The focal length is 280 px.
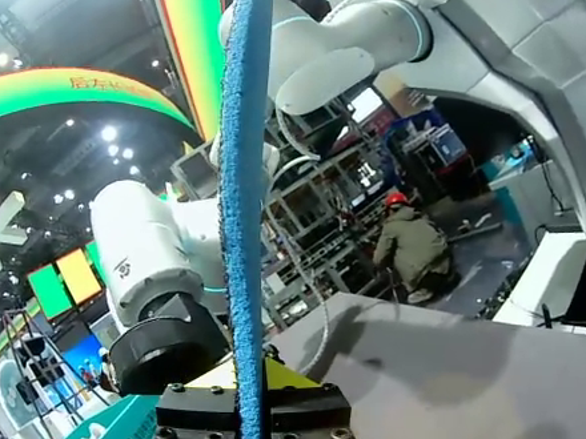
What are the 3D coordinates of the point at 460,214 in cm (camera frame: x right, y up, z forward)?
(209.6, 12.3, 309.7)

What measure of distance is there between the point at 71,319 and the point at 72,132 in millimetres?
4514

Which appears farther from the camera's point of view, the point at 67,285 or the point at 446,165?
the point at 67,285

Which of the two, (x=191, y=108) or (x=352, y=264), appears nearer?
(x=352, y=264)

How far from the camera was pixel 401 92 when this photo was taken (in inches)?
209.49

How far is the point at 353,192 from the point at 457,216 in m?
1.584

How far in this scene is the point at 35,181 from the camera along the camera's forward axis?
12.694ft

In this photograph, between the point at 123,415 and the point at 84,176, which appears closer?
the point at 123,415

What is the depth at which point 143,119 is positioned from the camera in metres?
4.817

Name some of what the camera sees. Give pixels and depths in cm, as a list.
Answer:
- insole [244,205]: 6.3 cm

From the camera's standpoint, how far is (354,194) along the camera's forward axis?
2.672 m

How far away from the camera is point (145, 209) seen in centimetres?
28.4

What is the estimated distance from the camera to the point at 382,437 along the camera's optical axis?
0.767 feet

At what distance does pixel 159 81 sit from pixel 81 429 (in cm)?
581.9

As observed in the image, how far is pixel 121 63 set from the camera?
3.816m

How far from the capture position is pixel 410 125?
14.854 ft

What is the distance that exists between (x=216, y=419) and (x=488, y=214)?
322.3cm

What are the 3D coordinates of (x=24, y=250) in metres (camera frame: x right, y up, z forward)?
(-6.429, -0.479, 4.468)
